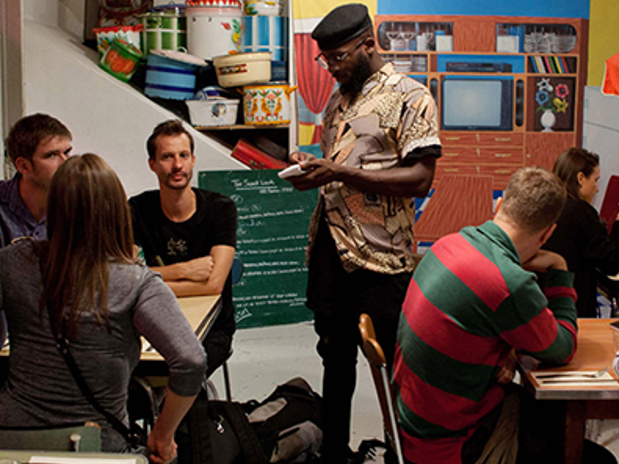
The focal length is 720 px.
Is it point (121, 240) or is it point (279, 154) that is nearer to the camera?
point (121, 240)

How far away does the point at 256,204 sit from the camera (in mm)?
5007

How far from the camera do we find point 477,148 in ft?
16.4

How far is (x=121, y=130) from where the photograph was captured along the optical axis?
506 centimetres

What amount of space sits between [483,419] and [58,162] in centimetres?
190

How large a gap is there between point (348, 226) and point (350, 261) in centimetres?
13

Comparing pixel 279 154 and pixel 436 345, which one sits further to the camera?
pixel 279 154

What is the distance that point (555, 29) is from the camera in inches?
193

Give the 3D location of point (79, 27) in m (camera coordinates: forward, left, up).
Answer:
(6.04, 1.94, 1.72)

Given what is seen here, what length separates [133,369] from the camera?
2090 mm

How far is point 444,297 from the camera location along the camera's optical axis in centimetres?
199

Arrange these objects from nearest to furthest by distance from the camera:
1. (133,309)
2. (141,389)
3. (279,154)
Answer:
(133,309) → (141,389) → (279,154)

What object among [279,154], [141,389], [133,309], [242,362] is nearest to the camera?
[133,309]

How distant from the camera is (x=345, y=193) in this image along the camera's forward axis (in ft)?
8.83

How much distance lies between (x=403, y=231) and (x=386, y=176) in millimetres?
244

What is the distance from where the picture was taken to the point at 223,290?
3.02m

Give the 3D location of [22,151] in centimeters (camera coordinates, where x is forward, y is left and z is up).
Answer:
(285, 113, 32)

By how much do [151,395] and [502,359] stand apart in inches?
43.7

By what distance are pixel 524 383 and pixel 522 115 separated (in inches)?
127

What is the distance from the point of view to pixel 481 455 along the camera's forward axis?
2092 millimetres

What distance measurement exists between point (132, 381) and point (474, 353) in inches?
45.4

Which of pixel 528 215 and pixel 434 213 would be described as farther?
pixel 434 213

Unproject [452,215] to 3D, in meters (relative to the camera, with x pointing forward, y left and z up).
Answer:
(5.03, -1.01, 0.12)
